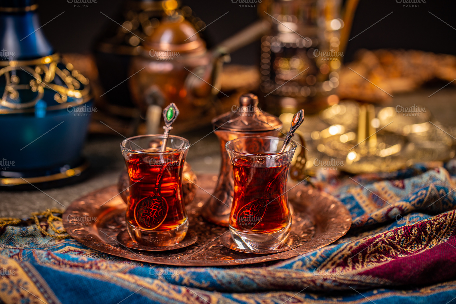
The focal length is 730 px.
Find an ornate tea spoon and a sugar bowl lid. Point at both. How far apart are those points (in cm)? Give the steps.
Ornate tea spoon: pixel (156, 201), depth ~ 58.5 cm
Sugar bowl lid: pixel (246, 117), depth ~ 62.1 cm
Difference in the image plane ~ 10.1 cm
Depth difference = 62.1 - 58.5 = 3.6 cm
Total distance = sqrt(difference in the image plane**2 + depth difference**2) = sqrt(10.1**2 + 3.6**2) = 10.7 cm
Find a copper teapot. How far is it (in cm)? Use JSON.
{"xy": [181, 71], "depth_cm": 85.5}
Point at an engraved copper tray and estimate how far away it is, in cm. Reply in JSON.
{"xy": [208, 247], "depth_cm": 60.3}
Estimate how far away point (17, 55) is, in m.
0.744
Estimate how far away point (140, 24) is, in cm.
93.9
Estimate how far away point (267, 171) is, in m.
0.576
